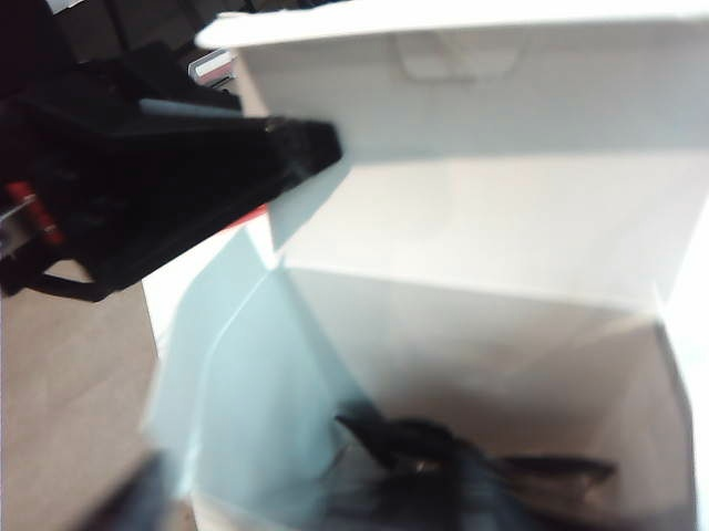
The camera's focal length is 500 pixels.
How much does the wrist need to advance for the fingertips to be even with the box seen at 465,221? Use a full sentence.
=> Looking down the gripper's axis, the fingertips are behind the box seen at 465,221 by 68 millimetres.
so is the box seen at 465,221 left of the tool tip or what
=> No.
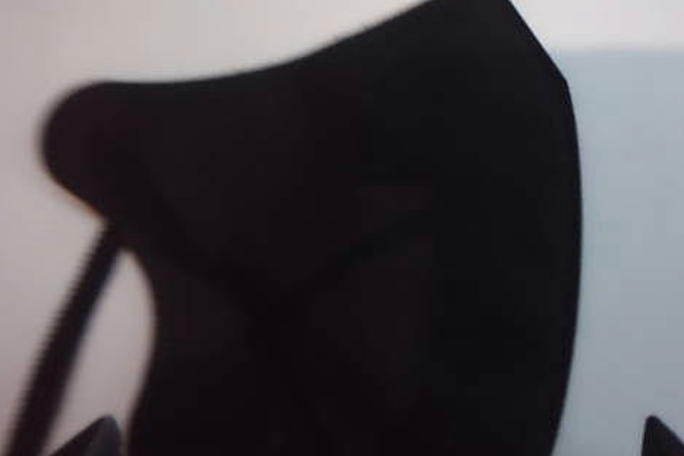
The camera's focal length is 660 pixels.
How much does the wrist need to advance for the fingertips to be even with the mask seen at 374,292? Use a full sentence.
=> Looking down the gripper's axis, the fingertips are behind the mask seen at 374,292 by 40 millimetres.
